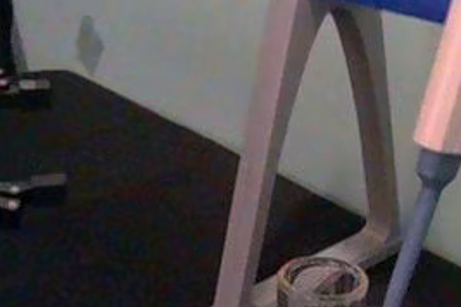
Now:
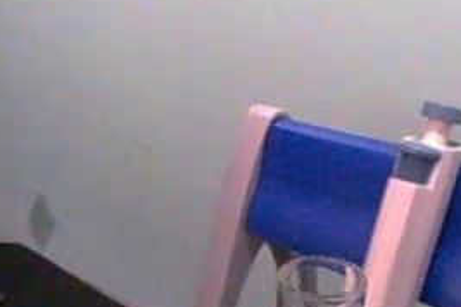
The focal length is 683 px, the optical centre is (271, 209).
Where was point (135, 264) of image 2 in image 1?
[187, 78]
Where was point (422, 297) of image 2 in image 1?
out of view
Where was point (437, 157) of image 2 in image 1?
out of view
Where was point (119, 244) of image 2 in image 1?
[170, 57]
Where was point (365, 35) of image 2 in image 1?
out of view
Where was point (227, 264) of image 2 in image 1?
[287, 32]
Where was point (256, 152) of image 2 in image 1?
out of view
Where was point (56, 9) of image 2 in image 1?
out of view
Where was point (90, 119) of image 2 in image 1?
out of view
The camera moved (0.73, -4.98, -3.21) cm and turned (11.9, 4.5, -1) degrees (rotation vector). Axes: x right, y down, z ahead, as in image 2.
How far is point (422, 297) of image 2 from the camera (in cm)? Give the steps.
Same point in image 1: out of view, so can't triangulate
Depth by eye ≈ 31.3 cm
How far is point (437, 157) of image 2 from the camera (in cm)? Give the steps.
Same point in image 1: out of view, so can't triangulate
Depth by eye ≈ 28.6 cm
